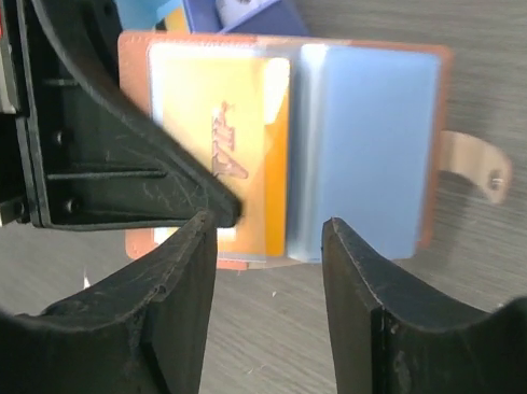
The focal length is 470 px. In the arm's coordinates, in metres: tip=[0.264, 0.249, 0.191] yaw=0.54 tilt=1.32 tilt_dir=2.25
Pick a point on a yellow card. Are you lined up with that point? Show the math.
Yellow card: at (219, 96)
Going straight down, the gripper lands at: (408, 298)
Gap right in the picture ≈ -0.026 m
Gap up in the picture ≈ 0.060 m
Picture right, in the arm's axes = (cos(yaw), sin(yaw)) = (cos(0.54), sin(0.54)) = (0.858, 0.514)
Picture up, in the arm's axes = (-sin(yaw), cos(yaw)) = (-0.514, 0.858)
Move = gap right × picture right + gap up × picture up = -0.026 × (0.858, 0.514) + 0.060 × (-0.514, 0.858) = (-0.053, 0.038) m
Target = tip + move = (0.264, 0.249) + (-0.053, 0.038) = (0.211, 0.287) m
Distance to move = √((-0.053)² + 0.038²) = 0.065 m
Lined up (within 0.02 m)? 0.065 ≥ 0.02, so no
